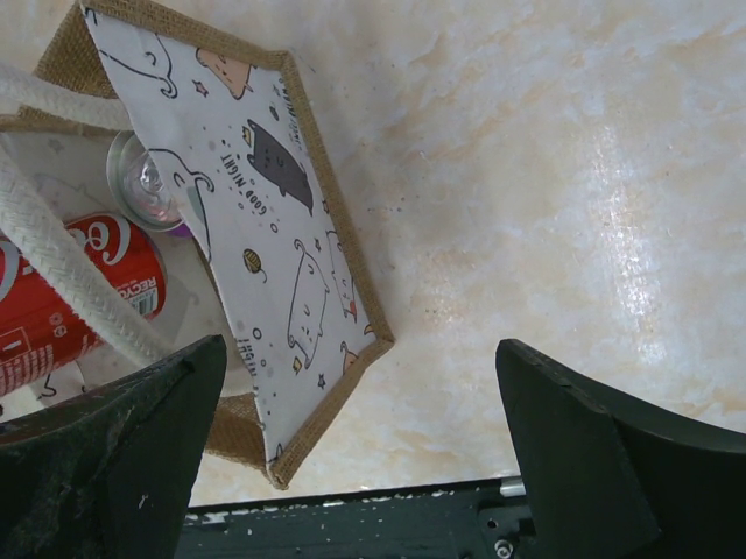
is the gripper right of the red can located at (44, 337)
Yes
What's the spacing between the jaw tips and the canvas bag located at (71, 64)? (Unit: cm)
17.2 cm
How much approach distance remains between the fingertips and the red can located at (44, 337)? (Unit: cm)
3.0 cm
